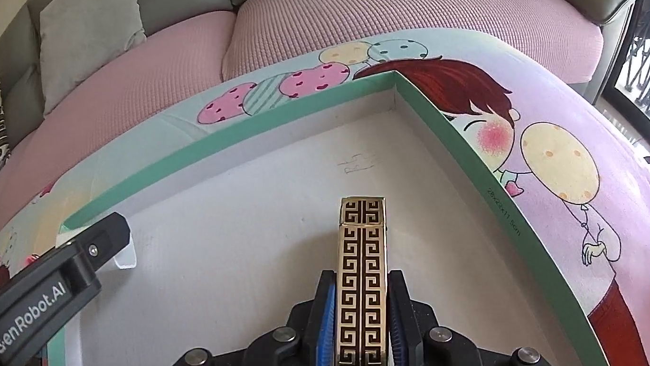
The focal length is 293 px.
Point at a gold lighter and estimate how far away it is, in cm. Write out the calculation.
Position in the image: (361, 286)
Edge pixels: (338, 289), (386, 289)
Size in pixels = 386 - 338 = 48 px
Real size ~ 1.8 cm
Depth = focal length * real size / size in pixels = 293 * 1.8 / 48 = 11.0 cm
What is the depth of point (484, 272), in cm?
12.7
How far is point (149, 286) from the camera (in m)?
0.141
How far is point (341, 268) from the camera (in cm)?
11.4
